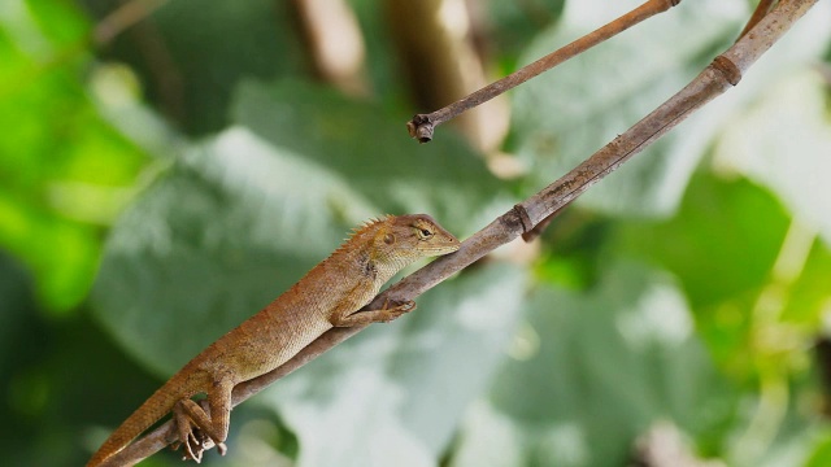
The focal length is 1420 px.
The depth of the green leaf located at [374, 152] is 416 mm.
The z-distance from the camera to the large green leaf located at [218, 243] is 397 mm.
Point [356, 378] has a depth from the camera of 400 mm.
